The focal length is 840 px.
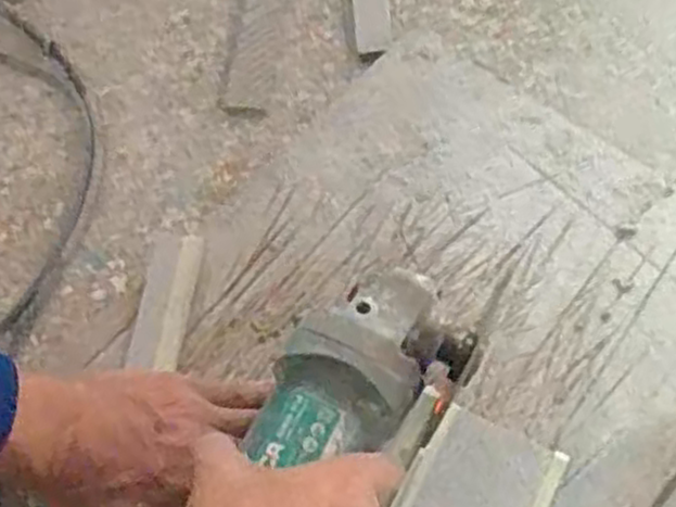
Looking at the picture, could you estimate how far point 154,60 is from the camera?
0.665 m

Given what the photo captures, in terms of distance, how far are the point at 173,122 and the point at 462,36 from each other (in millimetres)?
230

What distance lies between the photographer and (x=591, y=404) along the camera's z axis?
20.13 inches

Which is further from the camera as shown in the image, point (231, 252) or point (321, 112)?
point (321, 112)

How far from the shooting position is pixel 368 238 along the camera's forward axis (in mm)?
568

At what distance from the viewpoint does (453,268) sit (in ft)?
1.827

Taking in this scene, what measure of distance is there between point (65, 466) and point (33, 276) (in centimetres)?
17.9

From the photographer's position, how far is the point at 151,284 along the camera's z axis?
566 mm

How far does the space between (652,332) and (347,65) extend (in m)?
0.297

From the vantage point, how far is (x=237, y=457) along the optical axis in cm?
39.9

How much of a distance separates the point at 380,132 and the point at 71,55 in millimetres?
257

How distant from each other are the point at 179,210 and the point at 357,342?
0.228 meters

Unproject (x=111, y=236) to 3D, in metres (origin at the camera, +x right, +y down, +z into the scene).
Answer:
(-0.161, -0.012, 0.597)

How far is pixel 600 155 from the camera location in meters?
0.592

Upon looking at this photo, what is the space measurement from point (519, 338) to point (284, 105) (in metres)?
0.249

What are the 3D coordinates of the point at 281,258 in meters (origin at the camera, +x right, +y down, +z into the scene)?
(-0.038, 0.004, 0.566)

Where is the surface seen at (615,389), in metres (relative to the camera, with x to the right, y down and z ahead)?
(0.170, 0.083, 0.514)

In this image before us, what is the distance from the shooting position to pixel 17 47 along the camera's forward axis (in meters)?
0.671

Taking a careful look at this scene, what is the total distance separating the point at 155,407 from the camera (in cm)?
47.8
